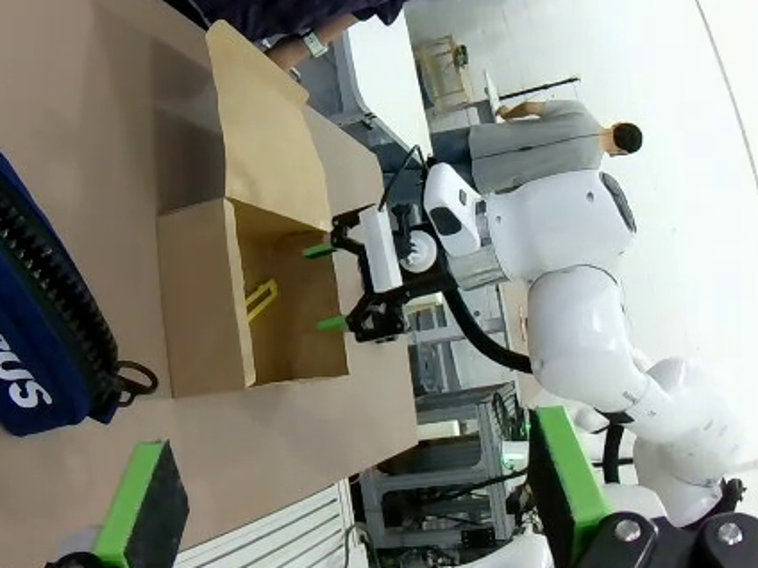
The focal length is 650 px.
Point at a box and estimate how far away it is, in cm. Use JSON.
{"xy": [276, 199], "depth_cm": 68.9}
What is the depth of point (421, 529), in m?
2.79
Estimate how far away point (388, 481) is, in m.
2.80
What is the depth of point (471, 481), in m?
2.58
